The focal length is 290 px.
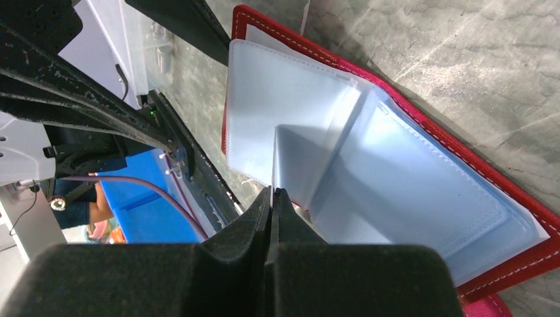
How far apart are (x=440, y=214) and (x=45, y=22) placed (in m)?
0.197

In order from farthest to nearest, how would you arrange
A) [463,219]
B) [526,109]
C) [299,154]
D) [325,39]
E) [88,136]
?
[88,136]
[299,154]
[325,39]
[463,219]
[526,109]

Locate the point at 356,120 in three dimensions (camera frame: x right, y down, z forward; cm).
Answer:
(3.1, -1.6, 12.6)

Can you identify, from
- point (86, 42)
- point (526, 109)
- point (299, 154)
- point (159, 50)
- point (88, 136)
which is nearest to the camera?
point (526, 109)

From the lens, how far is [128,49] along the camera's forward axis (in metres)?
0.276

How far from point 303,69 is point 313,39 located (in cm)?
2.2

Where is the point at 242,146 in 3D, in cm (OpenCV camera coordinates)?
(-2.6, -0.7, 17.8)

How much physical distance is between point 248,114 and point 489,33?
0.367 ft

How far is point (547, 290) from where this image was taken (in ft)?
0.309

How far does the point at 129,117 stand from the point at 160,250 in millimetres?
111

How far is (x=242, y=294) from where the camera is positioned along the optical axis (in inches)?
2.10

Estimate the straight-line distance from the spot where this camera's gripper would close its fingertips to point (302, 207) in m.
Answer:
0.031

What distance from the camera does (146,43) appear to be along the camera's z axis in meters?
0.284

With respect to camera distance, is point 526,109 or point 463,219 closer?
point 526,109

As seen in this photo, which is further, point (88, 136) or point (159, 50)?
point (88, 136)

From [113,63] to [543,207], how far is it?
0.742 meters

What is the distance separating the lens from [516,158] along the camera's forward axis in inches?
3.46

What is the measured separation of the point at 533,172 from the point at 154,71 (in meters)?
0.338

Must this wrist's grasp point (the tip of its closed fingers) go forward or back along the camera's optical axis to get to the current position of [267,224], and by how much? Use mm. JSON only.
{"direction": "back", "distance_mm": 55}

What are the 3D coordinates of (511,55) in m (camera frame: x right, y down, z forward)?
(0.064, -0.029, 0.080)

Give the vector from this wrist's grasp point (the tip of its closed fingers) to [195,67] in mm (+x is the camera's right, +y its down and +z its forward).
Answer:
(-80, -105, 125)

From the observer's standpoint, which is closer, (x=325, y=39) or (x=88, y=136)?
(x=325, y=39)

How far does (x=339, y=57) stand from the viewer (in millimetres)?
123

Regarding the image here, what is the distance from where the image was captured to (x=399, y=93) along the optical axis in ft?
0.368

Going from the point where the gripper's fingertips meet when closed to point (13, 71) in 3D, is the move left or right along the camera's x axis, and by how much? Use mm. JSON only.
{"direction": "left", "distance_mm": 87}

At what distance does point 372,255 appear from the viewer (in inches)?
1.27

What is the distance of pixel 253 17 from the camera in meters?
0.134
